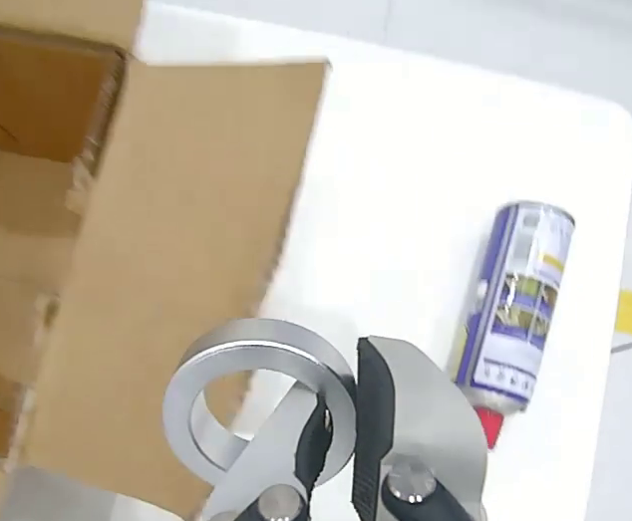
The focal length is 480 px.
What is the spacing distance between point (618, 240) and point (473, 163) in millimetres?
155

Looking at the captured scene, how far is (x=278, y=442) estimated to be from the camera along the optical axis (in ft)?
0.341

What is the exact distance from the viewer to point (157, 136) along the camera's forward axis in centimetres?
28.0

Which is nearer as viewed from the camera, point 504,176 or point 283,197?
point 283,197

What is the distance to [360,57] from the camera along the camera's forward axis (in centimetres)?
49.6

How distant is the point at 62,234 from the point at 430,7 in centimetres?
117.5

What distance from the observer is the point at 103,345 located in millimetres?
251

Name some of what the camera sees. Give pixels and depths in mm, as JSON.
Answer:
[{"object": "box", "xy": [201, 224], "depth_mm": 256}, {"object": "can", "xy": [521, 300], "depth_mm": 362}, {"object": "table", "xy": [429, 152], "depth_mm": 465}]

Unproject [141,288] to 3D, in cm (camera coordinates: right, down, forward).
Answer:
(-9.0, 1.7, 25.5)

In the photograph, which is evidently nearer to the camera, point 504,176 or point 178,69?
point 178,69

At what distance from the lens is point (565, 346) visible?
1.337ft

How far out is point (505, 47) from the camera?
1.271m

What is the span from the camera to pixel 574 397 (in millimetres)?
392

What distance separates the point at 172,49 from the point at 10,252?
0.236 meters

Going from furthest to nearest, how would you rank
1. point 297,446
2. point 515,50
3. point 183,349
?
point 515,50, point 183,349, point 297,446

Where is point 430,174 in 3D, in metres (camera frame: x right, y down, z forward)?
(0.103, -0.074, 0.458)

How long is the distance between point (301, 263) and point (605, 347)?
0.283m

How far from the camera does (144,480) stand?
9.00 inches
